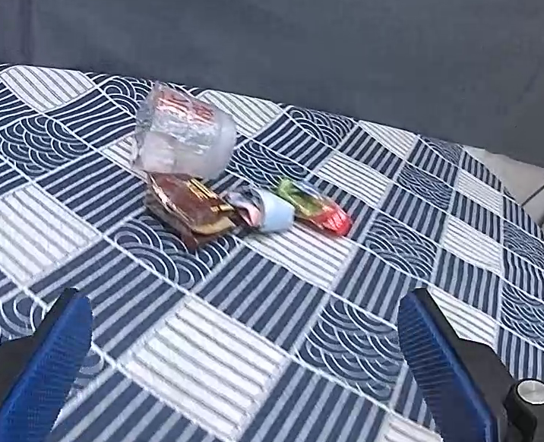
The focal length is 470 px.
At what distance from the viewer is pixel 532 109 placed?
2.235 feet

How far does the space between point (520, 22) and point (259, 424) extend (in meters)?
0.61

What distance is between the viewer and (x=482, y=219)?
20.74 inches

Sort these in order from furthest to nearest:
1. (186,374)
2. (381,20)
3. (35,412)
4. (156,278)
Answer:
(381,20)
(156,278)
(186,374)
(35,412)

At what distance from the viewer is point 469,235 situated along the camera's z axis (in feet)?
1.60

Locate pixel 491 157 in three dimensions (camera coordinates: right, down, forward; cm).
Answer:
(37.3, -10.0, 72.8)

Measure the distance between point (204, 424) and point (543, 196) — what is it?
88.4 centimetres

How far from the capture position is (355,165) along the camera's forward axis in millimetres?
517

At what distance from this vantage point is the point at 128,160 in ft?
1.25

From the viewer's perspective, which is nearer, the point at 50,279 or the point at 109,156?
the point at 50,279

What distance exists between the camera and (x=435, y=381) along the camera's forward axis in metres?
0.09

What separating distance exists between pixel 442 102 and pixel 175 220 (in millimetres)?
458

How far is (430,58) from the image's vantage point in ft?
1.84

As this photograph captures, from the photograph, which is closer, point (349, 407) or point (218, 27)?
point (349, 407)

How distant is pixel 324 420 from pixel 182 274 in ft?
0.43

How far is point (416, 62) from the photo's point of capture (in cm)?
56.1

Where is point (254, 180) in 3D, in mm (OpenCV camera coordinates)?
(-16, -37, 425)

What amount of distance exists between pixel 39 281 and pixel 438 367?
24.2 centimetres

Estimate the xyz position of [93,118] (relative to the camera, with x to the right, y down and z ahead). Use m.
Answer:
(-0.166, -0.093, 0.406)

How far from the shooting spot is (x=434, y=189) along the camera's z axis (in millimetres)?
541

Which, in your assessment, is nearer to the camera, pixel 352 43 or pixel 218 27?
pixel 218 27

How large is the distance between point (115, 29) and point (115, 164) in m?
0.16

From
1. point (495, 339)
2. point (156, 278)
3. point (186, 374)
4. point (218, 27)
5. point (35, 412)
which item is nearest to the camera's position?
point (35, 412)
